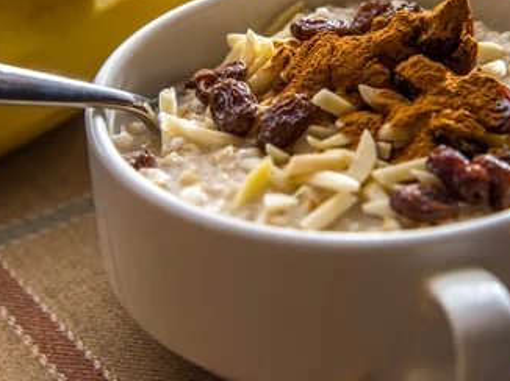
Question: At what distance from the camera does the small white bowl rim seen at (366,236) appear, in inches? Leave out the unit.
Answer: 13

Question: At what distance from the camera does the ground cinnamon seen at (410,72) appear, in inches? Leave out the unit.
Answer: 15

Question: At what distance from the camera does the oatmeal seen at (373,122) appear, in inches? Leave out the unit.
Answer: 15

Question: At what distance from the camera does the raisin seen at (424,203) appear, in inches? Leave out the unit.
Answer: 14

Question: At what distance from the camera does the dried fruit piece seen at (287,121) appear, in inches? Leave out the unit.
Answer: 15

Question: At what distance from the camera does the sliced almond seen at (197,133) appear, in inches? Leave out the unit.
Answer: 15

